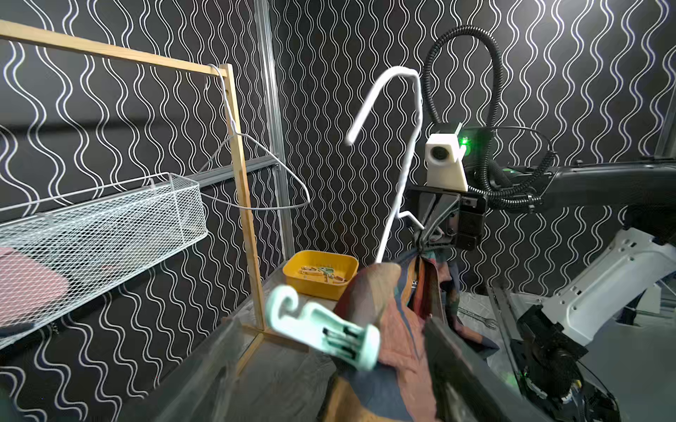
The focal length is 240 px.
Operator: How is the mint clothespin positioned relative to the gripper's fingertips? Answer with x, y, z in m, where the camera axes are x right, y down, z forward.
Robot: (0.006, 0.007, 0.007)
